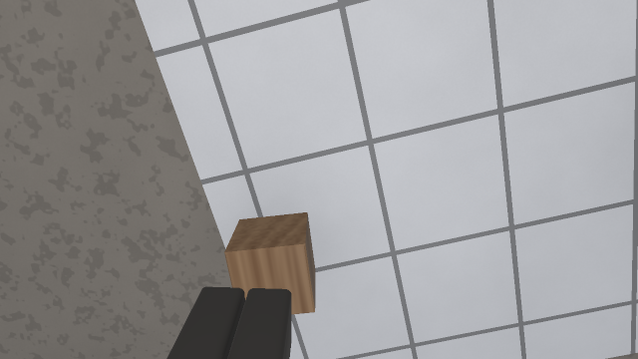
The spot at pixel (x=33, y=221) nearer to the lens than the spot at pixel (x=435, y=14)? Answer yes or no.
Answer:
no
How far away does the spot at pixel (x=121, y=121) sit from the point where this was shot? I need it in centimeters. A rough figure will do.
Answer:
17
Does the gap between the lens and the cube at pixel (x=274, y=257) exceed 20 cm? Answer yes or no.
Answer:
no
